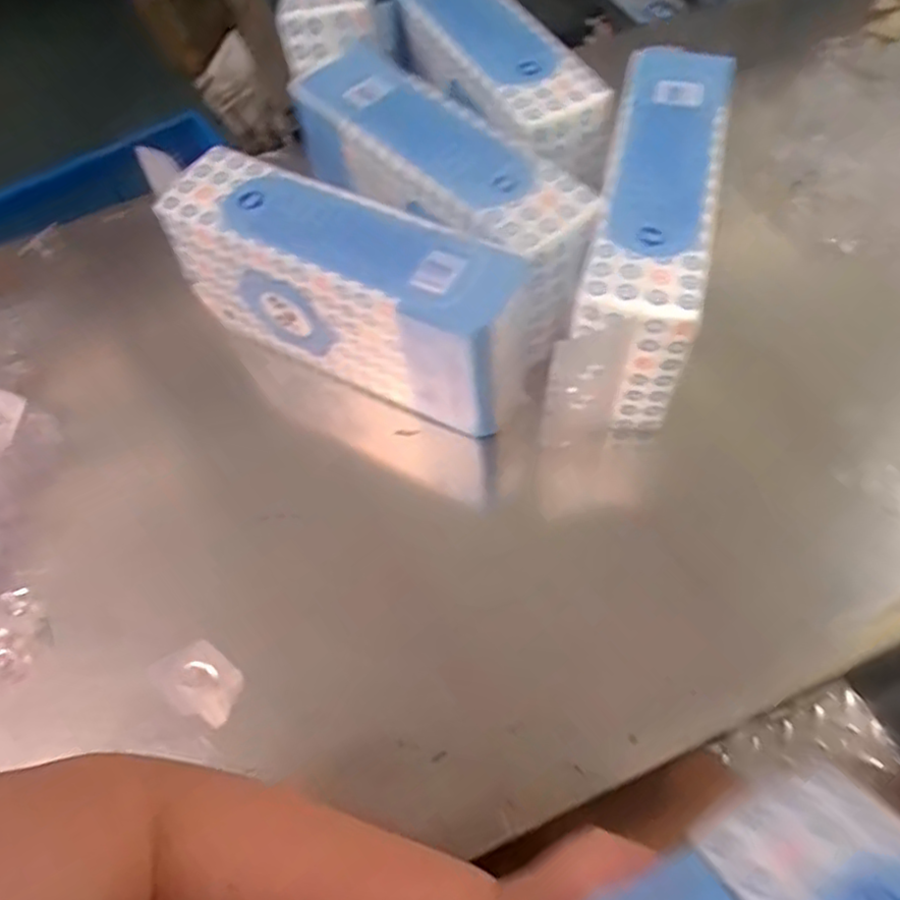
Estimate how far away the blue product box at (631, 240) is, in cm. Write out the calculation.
Endpoints: (700, 53), (605, 426)
True span ≈ 35.4 cm
Span in the image = sqrt((700 - 605)^2 + (426 - 53)^2) = 385 px
Focal length ≈ 690 px
Depth = focal length * true span / span in the image = 690 * 35.4 / 385 = 63.4 cm
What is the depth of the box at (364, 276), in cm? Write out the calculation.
Endpoints: (155, 200), (525, 363)
True span ≈ 37.3 cm
Span in the image = sqrt((525 - 155)^2 + (363 - 200)^2) = 404 px
Depth = focal length * true span / span in the image = 690 * 37.3 / 404 = 63.7 cm
